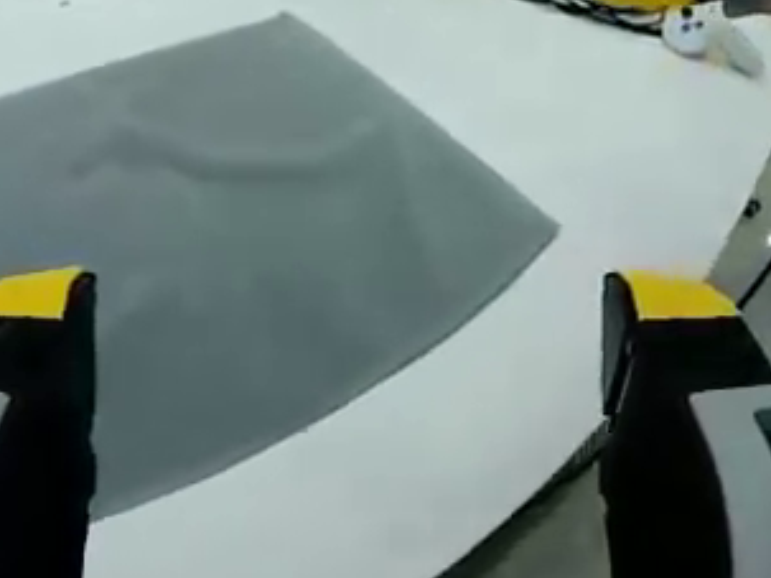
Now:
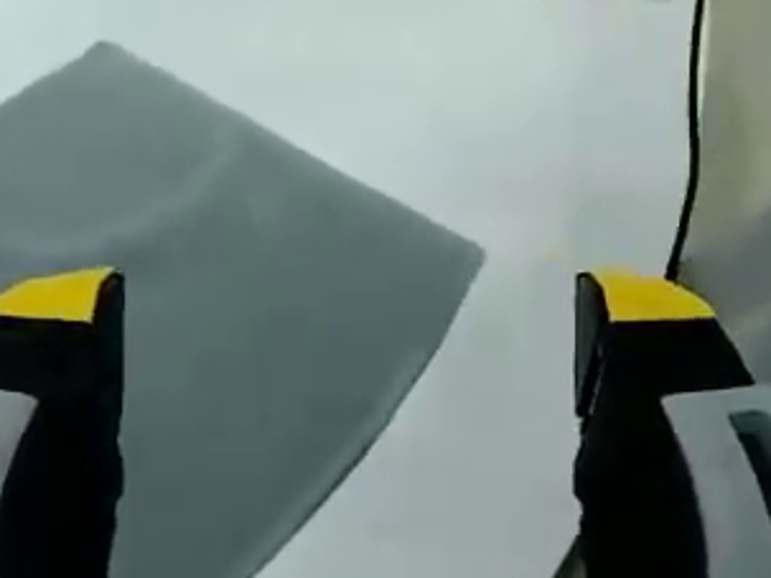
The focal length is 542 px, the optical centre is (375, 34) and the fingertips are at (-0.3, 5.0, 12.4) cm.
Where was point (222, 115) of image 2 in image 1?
[380, 90]
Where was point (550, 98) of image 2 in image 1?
[642, 137]
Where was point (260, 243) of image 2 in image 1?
[385, 191]
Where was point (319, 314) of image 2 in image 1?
[421, 246]
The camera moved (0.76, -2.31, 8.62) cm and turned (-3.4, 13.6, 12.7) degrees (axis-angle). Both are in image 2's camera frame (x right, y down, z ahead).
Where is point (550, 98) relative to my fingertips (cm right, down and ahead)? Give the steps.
Match in image 1: (642, 137)
Lens distortion: too large to triangulate
Depth by eye ≈ 36.2 cm
Right of the camera ≈ 12.3 cm
Down from the camera ≈ 4.5 cm
From the fingertips = (right, down, depth) - fingertips = (12.3, 4.5, 36.2) - (-0.3, 5.0, 12.4) = (12.6, -0.5, 23.8) cm
Between the fingers? no
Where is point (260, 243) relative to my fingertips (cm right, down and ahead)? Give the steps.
Match in image 1: (385, 191)
Lens distortion: too large to triangulate
Depth by eye ≈ 25.8 cm
Right of the camera ≈ -5.8 cm
Down from the camera ≈ 10.7 cm
From the fingertips = (right, down, depth) - fingertips = (-5.8, 10.7, 25.8) - (-0.3, 5.0, 12.4) = (-5.5, 5.7, 13.4) cm
Between the fingers? no
